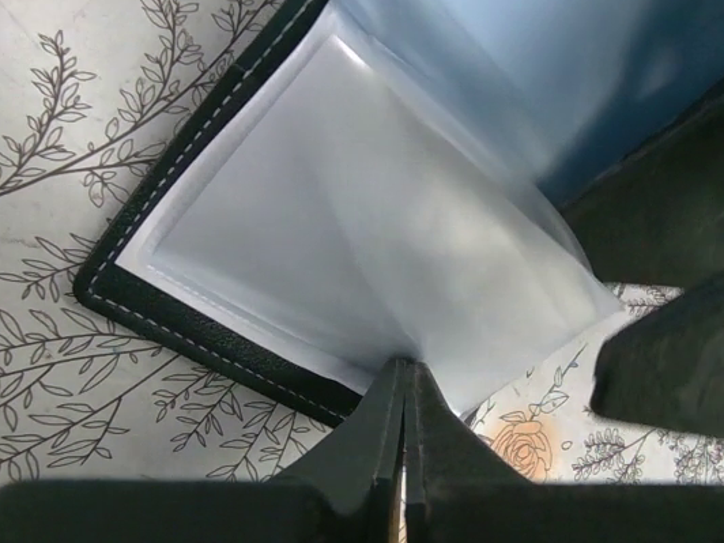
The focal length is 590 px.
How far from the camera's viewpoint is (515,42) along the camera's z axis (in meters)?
0.133

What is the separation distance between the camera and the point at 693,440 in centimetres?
21.0

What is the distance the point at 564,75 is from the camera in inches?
5.26

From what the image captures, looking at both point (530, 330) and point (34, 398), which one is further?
point (530, 330)

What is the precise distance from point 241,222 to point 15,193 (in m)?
0.042

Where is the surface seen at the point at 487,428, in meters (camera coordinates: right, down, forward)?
(0.037, 0.046, 0.168)

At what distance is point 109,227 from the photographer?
0.413 feet

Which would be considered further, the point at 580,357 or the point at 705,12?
the point at 580,357

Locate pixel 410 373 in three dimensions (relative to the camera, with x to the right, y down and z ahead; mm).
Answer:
(11, 24, 133)

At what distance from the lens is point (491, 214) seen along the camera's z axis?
136 mm

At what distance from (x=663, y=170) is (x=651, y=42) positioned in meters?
0.036

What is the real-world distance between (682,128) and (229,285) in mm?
101

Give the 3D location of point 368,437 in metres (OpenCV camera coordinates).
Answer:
(0.001, 0.027, 0.093)

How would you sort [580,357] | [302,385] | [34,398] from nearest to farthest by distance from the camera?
[34,398], [302,385], [580,357]

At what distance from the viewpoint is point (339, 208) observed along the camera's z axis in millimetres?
134

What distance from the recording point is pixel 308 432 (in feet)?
0.471

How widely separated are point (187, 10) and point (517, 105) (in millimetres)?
77

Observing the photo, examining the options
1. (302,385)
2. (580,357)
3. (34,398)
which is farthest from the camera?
(580,357)

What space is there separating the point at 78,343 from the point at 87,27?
6.4 cm

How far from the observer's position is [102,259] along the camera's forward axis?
0.123 m

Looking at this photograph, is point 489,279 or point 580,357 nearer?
point 489,279

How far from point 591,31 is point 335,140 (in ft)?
0.209

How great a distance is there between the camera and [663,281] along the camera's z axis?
12.7 cm
